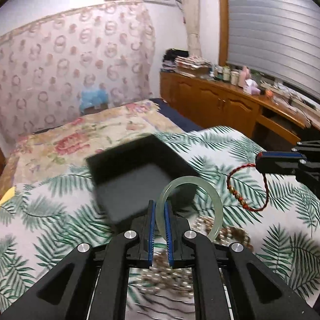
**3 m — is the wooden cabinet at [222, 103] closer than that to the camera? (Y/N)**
Y

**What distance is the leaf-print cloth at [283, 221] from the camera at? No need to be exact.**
0.18 m

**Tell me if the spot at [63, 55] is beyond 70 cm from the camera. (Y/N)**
Y

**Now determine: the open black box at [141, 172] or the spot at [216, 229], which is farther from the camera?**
the open black box at [141, 172]

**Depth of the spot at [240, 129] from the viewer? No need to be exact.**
1.23 m

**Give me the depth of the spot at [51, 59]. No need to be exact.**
1.13 m

